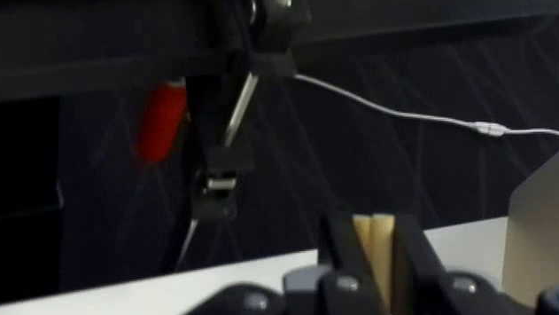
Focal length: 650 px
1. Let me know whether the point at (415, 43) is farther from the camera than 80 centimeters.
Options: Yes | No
No
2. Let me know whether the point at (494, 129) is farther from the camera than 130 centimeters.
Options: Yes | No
Yes
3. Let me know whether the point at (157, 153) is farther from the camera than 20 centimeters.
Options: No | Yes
Yes
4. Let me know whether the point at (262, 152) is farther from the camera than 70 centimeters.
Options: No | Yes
Yes
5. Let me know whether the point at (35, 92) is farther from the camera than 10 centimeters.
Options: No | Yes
Yes
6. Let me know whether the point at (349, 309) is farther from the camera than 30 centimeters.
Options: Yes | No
No
